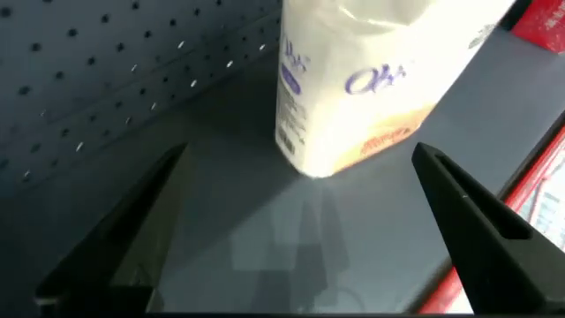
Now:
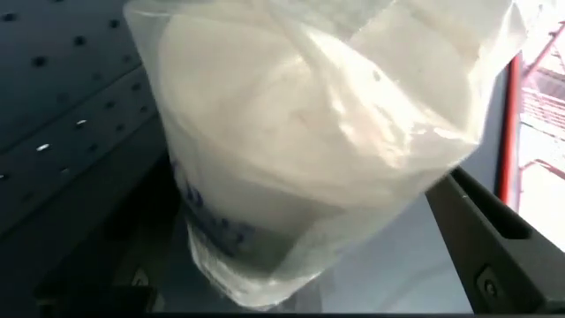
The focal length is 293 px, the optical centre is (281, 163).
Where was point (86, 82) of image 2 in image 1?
[240, 19]
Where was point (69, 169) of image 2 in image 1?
[218, 74]
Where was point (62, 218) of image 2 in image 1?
[210, 102]
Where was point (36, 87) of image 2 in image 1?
[217, 16]
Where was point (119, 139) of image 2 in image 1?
[248, 63]
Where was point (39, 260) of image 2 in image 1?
[197, 120]
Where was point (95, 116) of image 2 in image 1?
[239, 43]
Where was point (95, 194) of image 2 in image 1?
[229, 93]
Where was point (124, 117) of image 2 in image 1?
[254, 48]
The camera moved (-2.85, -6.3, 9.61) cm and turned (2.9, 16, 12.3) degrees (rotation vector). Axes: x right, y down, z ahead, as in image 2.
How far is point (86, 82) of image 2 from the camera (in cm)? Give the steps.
In image 1: (240, 19)
Lens distortion: small
With the camera's turn undone = (240, 19) rotated by (-2.9, -16, -12.3) degrees = (122, 46)
Disparity in x = 122 - 86 = 36 px
Pixels from centre = 122 - 281 = -159 px
Depth = (focal length * move right - pixels from centre * move ahead) / disparity = (293 * (-2.85) - (-159) * 9.61) / 36 = (-835.05 - (-1527.99)) / 36 = 692.94 / 36 = 19.2 cm
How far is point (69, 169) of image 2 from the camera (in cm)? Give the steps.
In image 1: (218, 74)
Lens distortion: small
With the camera's turn undone = (218, 74) rotated by (-2.9, -16, -12.3) degrees = (108, 107)
Disparity in y = 107 - 169 = -62 px
Pixels from centre = 107 - 163 = -56 px
Depth = (focal length * move down - pixels from centre * move ahead) / disparity = (293 * (-6.3) - (-56) * 9.61) / (-62) = (-1845.9 - (-538.16)) / (-62) = -1307.74 / (-62) = 21.1 cm
